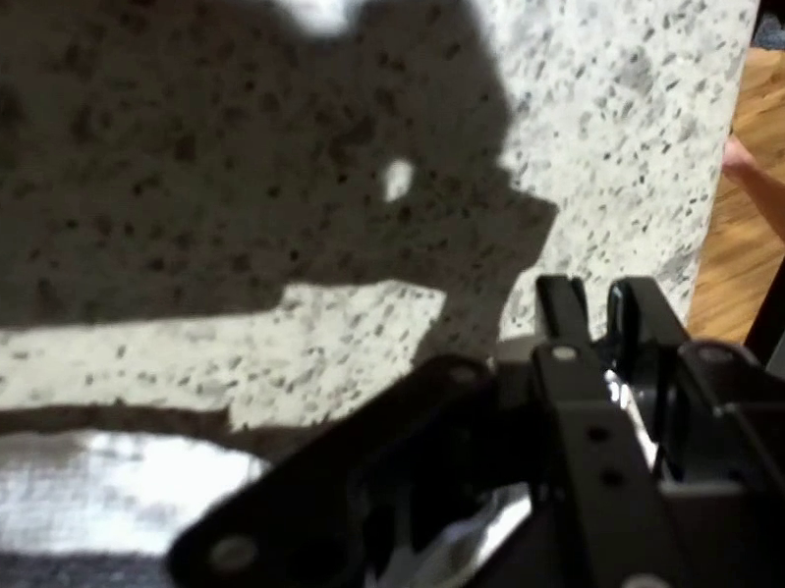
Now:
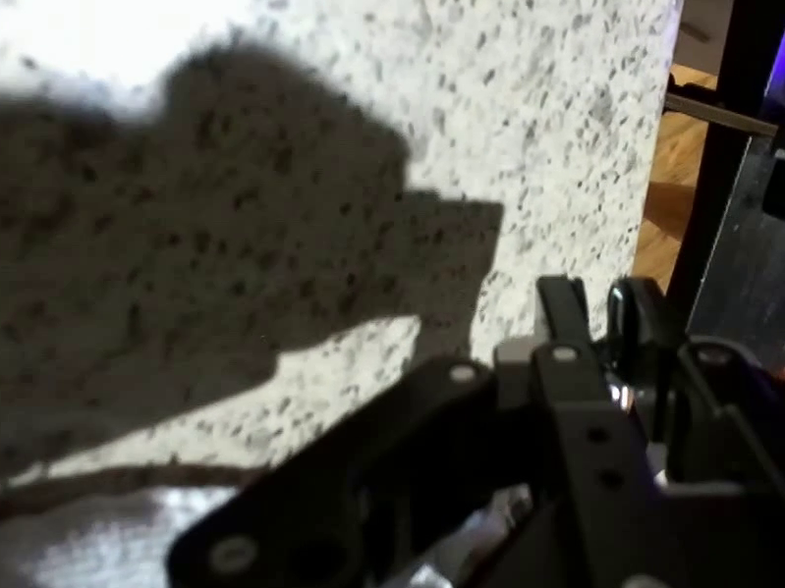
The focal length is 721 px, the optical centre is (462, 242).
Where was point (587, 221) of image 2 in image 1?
[622, 194]
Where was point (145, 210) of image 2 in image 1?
[32, 200]
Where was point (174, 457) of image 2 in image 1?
[118, 400]
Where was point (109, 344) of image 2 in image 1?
[23, 310]
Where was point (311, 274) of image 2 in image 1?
[243, 251]
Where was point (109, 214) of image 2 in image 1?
out of view
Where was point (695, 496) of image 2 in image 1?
on the gripper
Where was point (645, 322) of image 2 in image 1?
on the gripper
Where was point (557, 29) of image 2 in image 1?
out of view
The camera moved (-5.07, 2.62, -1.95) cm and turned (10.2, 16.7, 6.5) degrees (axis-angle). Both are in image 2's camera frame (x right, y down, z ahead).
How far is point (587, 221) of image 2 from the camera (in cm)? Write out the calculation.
Same point in image 1: (622, 194)
Lens distortion: small
Corrected for the turn = (622, 194) rotated by (-10.2, -16.7, -6.5) degrees = (410, 317)
Shift in x = 410 - 587 = -177 px
Pixels from centre = 410 - 462 = -52 px
Depth = (focal length * move right - pixels from centre * move ahead) / shift = (721 * (-5.07) - (-52) * (-1.95)) / (-177) = (-3655.47 - 101.4) / (-177) = -3756.87 / (-177) = 21.2 cm
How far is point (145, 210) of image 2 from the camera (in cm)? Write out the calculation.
Same point in image 1: (32, 200)
Lens distortion: small
Corrected for the turn = (32, 200) rotated by (-10.2, -16.7, -6.5) degrees = (-329, 414)
Shift in x = -329 - 145 = -474 px
Pixels from centre = -329 - 462 = -791 px
Depth = (focal length * move right - pixels from centre * move ahead) / shift = (721 * (-5.07) - (-791) * (-1.95)) / (-474) = (-3655.47 - 1542.45) / (-474) = -5197.92 / (-474) = 11.0 cm
